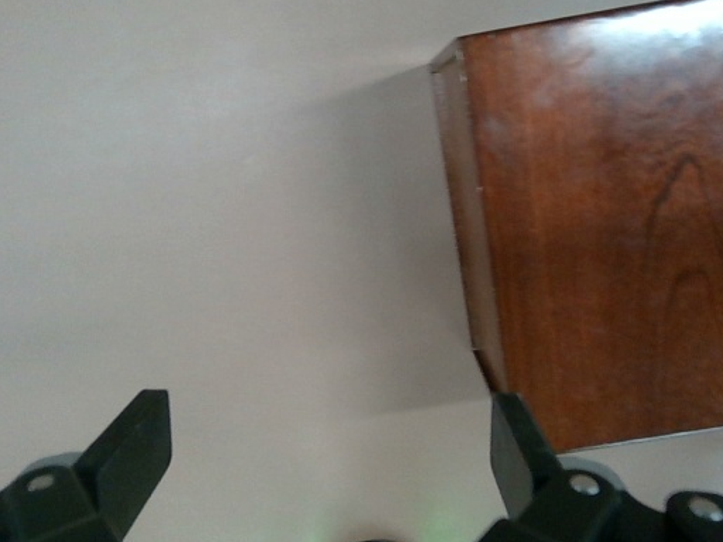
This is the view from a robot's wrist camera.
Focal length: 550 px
- How deep is the box at [643, 211] relative to the fingertips, in the gripper's pointing direction?
Options: 255mm | 157mm | 414mm
- 255mm
- Determine the lateral and vertical displacement of the end effector required to align it with the box at [643, 211] in the end effector's frame.
Options: 222mm left, then 43mm up | 222mm right, then 43mm down | 222mm right, then 43mm up | 222mm left, then 43mm down
- 222mm right, then 43mm up
